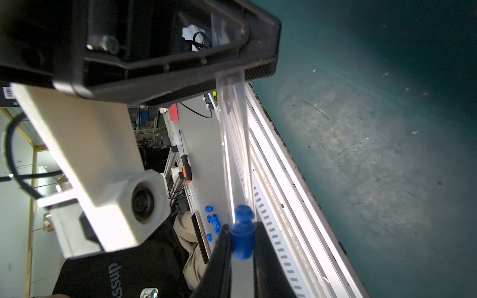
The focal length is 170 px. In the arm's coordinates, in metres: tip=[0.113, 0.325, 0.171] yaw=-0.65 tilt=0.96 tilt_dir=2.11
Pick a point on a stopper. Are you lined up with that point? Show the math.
Stopper: at (242, 240)
Where the gripper would land if lowered straight down: (352, 173)
Offset right in the image ≈ 0.013 m, after correcting for the viewing angle (in raw pixels, the point is left of the landing spot)
Offset up in the image ≈ 0.008 m, after correcting for the viewing angle (in raw pixels, the point is below the landing spot)
Image right, in the arm's axes = (cos(yaw), sin(yaw)) = (cos(-0.65), sin(-0.65)) = (0.796, -0.605)
Image up, in the arm's axes = (-sin(yaw), cos(yaw)) = (0.605, 0.796)
Move = offset right × image right + offset up × image up = 0.013 × (0.796, -0.605) + 0.008 × (0.605, 0.796) = (0.015, -0.001) m
Goal = tip + move = (0.113, 0.325) + (0.015, -0.001) = (0.128, 0.324) m
Length of the move = √(0.015² + (-0.001)²) = 0.015 m
Lined up (within 0.02 m)? 0.015 < 0.02, so yes
